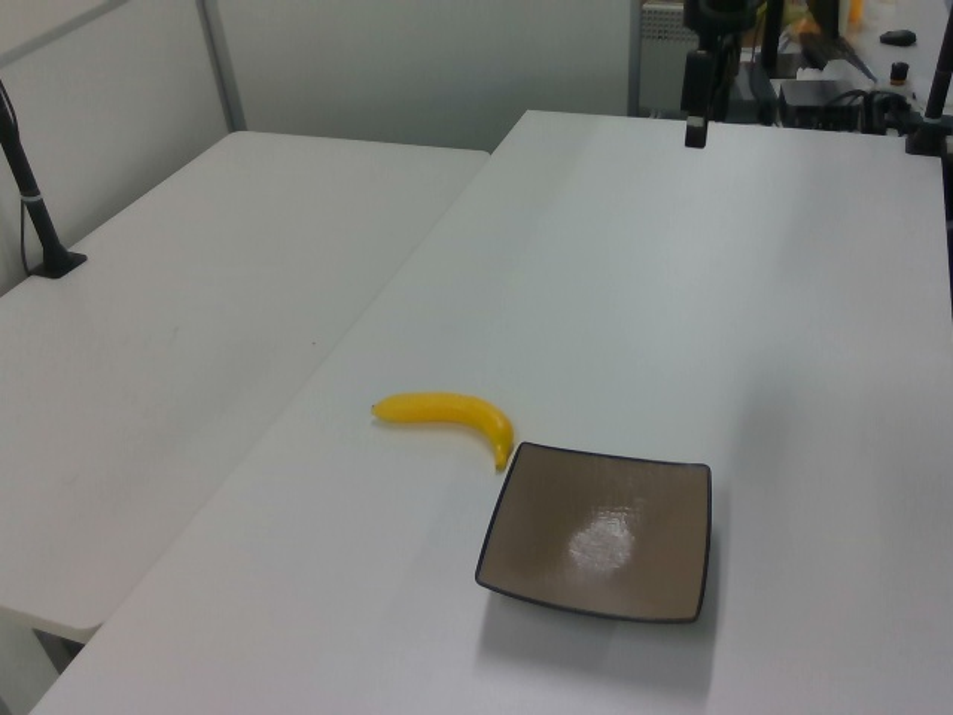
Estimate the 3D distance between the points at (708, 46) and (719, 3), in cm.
4.3
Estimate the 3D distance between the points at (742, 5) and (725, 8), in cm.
1.7
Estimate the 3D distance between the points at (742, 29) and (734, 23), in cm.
1.2
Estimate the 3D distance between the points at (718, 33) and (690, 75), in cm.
5.1
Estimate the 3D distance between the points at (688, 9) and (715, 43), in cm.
4.5
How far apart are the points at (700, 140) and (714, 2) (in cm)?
13.8
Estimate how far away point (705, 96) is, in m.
0.922
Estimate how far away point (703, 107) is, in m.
0.927
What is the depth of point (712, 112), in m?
1.043
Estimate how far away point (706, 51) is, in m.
0.928
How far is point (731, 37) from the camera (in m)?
0.971
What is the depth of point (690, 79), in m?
0.922
